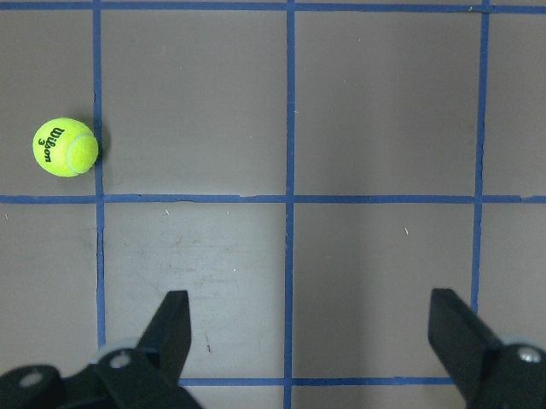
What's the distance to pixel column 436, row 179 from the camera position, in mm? 506
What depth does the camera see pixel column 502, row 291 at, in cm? 51.4
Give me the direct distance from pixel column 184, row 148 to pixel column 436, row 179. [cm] 32.0
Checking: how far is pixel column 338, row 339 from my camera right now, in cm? 51.4
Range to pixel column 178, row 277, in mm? 507
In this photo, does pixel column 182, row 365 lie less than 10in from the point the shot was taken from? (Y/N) Y
